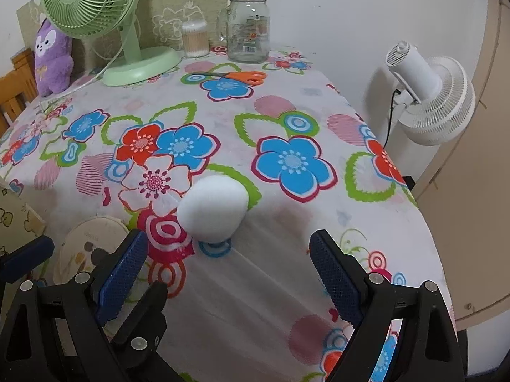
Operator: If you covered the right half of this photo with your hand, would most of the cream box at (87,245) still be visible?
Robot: yes
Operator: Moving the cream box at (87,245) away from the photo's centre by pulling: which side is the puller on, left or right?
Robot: left
